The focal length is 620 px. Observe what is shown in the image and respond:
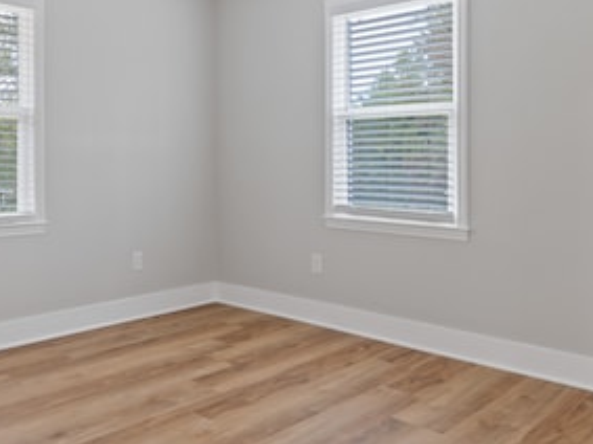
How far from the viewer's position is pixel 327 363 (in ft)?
12.1

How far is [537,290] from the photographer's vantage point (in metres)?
3.58

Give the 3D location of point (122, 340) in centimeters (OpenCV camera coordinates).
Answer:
(-112, 75, 395)

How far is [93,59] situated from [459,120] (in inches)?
94.7

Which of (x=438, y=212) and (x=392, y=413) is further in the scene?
(x=438, y=212)

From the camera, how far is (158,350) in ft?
12.4

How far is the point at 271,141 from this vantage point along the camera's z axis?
4.67 meters

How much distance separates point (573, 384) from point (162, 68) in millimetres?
3259

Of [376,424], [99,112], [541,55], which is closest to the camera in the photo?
[376,424]

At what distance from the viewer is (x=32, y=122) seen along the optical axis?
12.4 ft

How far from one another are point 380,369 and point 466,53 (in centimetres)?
185

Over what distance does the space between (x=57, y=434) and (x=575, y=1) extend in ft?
10.6

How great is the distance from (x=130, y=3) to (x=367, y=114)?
73.7 inches

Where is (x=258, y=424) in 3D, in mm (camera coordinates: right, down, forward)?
(-182, 869, 2827)

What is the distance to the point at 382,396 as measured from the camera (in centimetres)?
322

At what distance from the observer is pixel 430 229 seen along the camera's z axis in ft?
12.9

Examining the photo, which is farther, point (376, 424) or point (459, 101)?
point (459, 101)

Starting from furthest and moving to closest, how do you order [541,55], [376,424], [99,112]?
[99,112] > [541,55] > [376,424]

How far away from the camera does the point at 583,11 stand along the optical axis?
330cm

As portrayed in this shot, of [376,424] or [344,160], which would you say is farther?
[344,160]

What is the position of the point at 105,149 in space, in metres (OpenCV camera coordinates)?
(-1.34, -0.51, 4.21)

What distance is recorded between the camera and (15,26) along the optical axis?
11.9 ft

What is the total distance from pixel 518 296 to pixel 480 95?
3.69 feet
